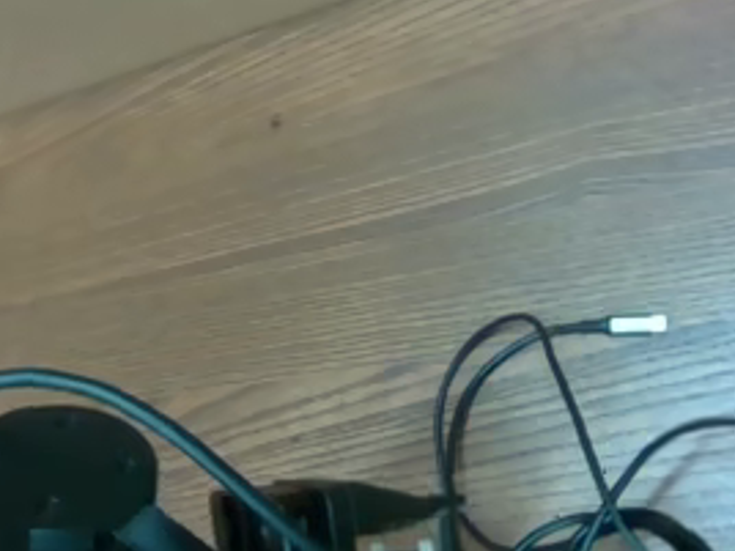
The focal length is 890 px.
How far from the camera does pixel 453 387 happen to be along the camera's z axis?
1.704 ft

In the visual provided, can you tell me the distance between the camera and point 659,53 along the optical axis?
525 millimetres

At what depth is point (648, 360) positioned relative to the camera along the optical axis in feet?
1.583

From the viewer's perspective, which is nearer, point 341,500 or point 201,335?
point 341,500

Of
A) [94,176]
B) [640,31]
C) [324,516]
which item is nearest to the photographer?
[324,516]

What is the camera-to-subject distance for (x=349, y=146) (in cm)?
58.9

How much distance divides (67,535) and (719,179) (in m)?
0.395

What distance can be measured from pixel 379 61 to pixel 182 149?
0.515ft

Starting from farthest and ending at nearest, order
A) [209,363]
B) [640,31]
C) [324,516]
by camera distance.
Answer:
[209,363], [640,31], [324,516]

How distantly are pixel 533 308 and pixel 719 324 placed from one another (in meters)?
0.096

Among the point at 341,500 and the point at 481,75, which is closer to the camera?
the point at 341,500

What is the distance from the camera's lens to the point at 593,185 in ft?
1.703

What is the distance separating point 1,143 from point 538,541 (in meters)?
0.531

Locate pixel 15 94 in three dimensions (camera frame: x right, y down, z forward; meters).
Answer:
(-0.283, -0.145, 0.703)

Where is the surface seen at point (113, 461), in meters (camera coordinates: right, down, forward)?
(-0.075, 0.055, 0.254)

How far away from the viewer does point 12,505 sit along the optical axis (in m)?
0.226

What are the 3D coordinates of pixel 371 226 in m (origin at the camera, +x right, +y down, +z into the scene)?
(0.001, -0.030, 0.568)

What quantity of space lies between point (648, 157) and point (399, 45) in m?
0.179

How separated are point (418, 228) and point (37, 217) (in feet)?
1.049

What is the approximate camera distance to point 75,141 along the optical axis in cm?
69.0

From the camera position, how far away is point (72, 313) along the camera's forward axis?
0.648 m

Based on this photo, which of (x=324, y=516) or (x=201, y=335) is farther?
(x=201, y=335)

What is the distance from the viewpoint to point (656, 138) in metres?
0.512
